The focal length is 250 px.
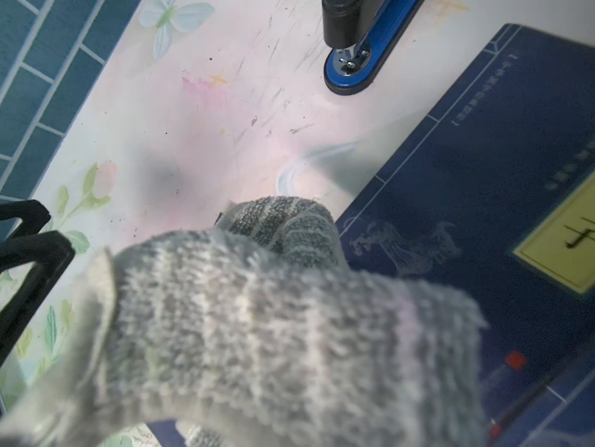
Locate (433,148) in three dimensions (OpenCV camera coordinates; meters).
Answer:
(0.092, -0.048, 0.182)

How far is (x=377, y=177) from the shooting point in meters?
0.19

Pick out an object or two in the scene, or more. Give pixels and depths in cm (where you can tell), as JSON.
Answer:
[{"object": "grey striped cloth", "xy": [265, 328]}, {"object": "book", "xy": [497, 186], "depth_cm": 16.5}]

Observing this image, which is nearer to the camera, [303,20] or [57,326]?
[303,20]

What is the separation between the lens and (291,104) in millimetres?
225

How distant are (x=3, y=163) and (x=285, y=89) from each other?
43.4 centimetres

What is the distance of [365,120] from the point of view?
204 mm

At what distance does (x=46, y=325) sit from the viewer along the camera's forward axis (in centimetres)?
27.6

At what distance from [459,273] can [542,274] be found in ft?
0.12

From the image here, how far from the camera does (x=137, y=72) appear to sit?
29.8 centimetres

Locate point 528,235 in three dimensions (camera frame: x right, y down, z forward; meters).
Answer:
(0.129, 0.007, 0.154)

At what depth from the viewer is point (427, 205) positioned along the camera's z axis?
0.17 m

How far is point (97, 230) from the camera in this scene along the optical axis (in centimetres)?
27.6

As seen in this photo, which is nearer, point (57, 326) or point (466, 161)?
point (466, 161)

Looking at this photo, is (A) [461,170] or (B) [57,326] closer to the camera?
(A) [461,170]

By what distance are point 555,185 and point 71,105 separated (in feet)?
1.75

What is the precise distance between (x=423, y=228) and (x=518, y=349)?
0.07 meters

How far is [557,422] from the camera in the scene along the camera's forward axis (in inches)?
5.37
